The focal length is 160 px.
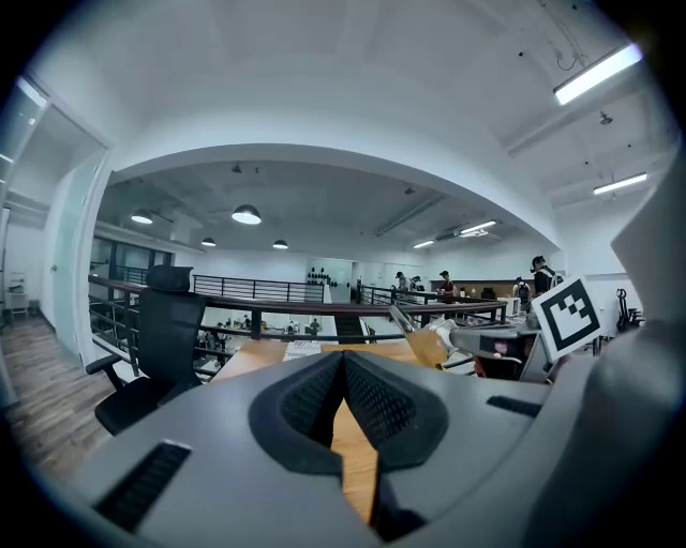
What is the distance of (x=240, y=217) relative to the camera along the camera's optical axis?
3078mm

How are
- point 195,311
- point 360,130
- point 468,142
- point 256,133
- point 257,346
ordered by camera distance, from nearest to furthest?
1. point 195,311
2. point 257,346
3. point 256,133
4. point 360,130
5. point 468,142

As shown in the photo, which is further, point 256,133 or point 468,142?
point 468,142

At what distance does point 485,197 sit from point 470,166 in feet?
1.675

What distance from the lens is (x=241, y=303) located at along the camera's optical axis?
3.208ft

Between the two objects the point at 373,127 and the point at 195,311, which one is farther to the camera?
the point at 373,127

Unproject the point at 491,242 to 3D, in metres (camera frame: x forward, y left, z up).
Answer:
(5.379, -6.120, 1.243)

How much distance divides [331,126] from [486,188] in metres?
2.307

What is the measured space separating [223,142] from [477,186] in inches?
124.67

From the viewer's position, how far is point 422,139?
5.302 feet

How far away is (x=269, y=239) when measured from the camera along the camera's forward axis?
7.229 meters

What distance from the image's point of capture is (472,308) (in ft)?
4.960

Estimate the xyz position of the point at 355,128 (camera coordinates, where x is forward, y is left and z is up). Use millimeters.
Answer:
(1432, -113, 1569)

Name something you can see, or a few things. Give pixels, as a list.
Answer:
- metal clip (403,318)

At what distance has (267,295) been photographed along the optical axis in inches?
340.44

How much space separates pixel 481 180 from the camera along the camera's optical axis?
1.808 m

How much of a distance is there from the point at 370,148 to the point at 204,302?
1.980m

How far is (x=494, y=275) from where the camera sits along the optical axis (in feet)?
16.896
